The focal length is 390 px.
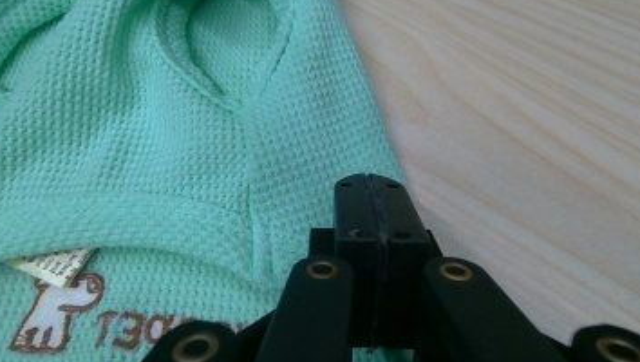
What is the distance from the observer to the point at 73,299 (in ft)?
0.303

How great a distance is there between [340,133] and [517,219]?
58 mm

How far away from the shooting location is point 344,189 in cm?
9.0

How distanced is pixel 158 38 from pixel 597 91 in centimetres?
14.7

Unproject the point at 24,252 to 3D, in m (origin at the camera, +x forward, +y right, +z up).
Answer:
(0.094, -0.070, -0.017)

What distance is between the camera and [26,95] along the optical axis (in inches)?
4.39

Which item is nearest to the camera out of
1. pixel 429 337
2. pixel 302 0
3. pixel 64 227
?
pixel 429 337

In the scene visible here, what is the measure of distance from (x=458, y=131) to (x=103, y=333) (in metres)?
0.114

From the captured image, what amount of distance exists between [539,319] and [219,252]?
84mm

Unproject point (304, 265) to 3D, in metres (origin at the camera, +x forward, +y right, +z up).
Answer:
(0.070, -0.003, -0.015)

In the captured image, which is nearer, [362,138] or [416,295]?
[416,295]

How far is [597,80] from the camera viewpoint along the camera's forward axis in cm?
13.2

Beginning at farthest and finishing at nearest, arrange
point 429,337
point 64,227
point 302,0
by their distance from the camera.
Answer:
point 302,0 > point 64,227 > point 429,337

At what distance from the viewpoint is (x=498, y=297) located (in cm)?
6.1

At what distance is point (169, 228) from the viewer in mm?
94

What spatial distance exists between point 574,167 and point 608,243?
0.024m

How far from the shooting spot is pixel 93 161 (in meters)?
0.108

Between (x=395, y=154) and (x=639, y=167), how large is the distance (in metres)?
0.075

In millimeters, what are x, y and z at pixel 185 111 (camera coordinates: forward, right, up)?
(114, -39, 20)

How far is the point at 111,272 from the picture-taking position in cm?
9.5

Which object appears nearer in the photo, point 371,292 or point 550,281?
point 371,292

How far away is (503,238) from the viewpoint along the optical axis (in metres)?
0.112

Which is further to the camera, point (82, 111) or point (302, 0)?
point (302, 0)
